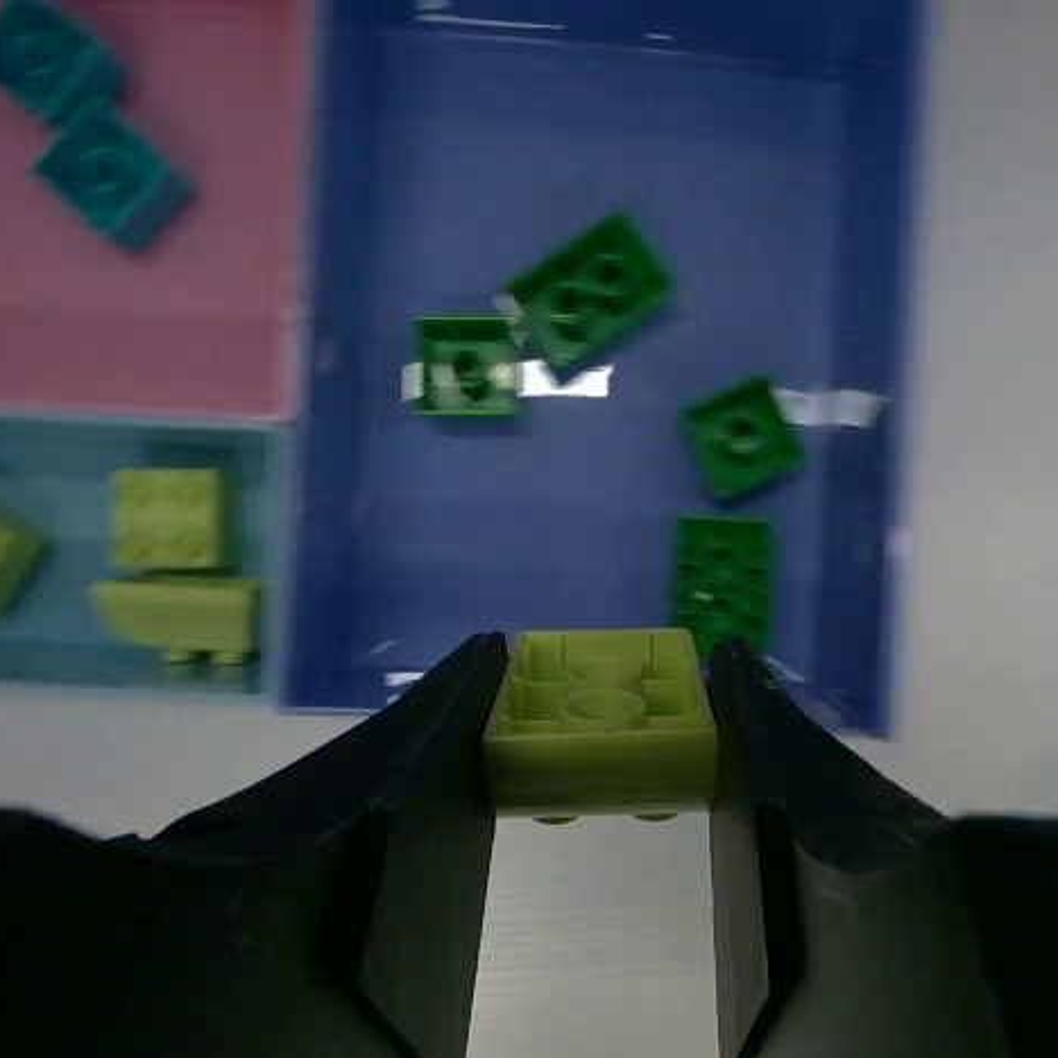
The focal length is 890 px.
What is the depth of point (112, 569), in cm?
29.7
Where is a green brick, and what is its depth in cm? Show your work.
Pixel: (171, 526)
Edge pixels: (114, 519), (225, 519)
Size in the image = 225 - 114 = 111 px
Physical size: about 3.5 cm
Depth = focal length * physical size / size in the image = 890 * 3.5 / 111 = 28.1 cm
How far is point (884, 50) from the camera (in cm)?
26.5
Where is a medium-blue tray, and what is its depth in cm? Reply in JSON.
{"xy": [488, 125], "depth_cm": 29.9}
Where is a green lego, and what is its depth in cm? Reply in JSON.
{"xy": [603, 726], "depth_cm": 11.5}
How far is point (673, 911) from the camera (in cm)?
31.2
